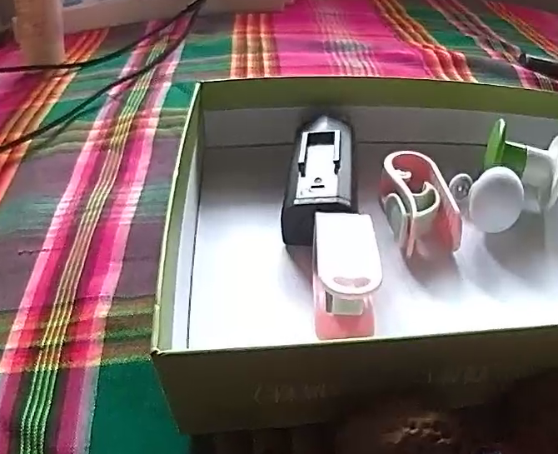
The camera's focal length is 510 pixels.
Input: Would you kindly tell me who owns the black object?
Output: I'm sorry, but I can't tell who owns it from a photo.
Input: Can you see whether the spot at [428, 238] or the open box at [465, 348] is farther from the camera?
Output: the spot at [428, 238]
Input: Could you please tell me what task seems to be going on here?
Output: It looks like small items are being put into or taken out of a box, though a single photo can't show which.
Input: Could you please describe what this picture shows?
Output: An open green box with a white interior sits on a colorful plaid cloth, holding a black object, two pink and white clip-like items, and some white and green pieces, with dark cables lying on the cloth nearby.
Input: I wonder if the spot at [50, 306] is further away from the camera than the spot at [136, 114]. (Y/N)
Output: N
